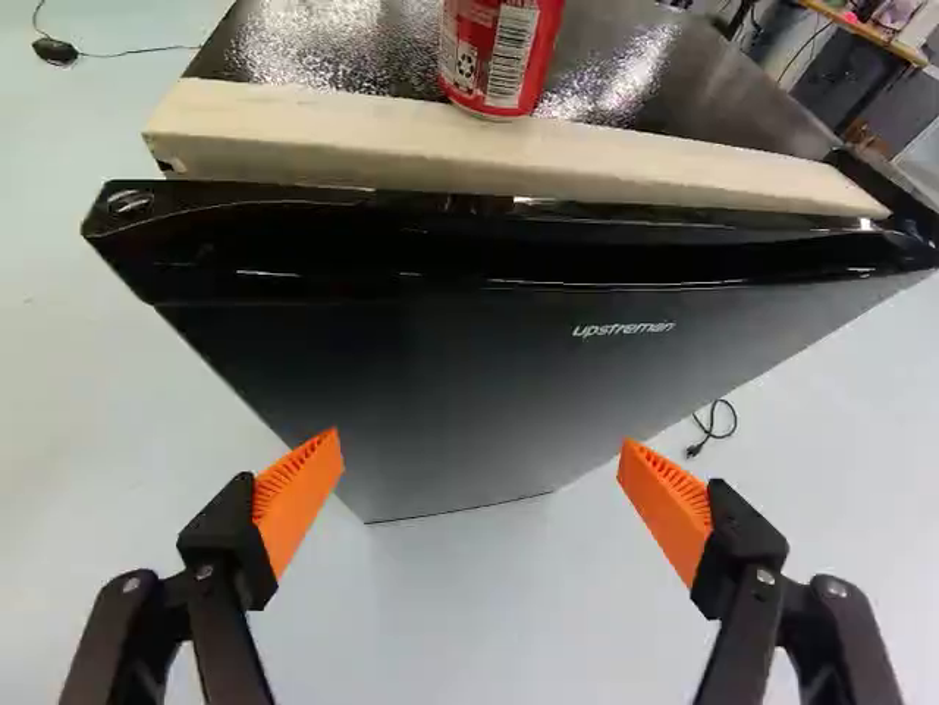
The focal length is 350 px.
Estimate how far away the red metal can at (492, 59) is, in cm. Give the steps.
Physical span ≈ 5.4 cm
Edges: (440, 59), (549, 59)
Apparent span = 549 − 440 = 109 px
Depth = focal length × physical span / apparent span = 350 × 5.4 / 109 = 17.3 cm
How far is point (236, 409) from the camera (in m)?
0.837
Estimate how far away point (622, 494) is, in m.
0.948
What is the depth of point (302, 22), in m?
0.229
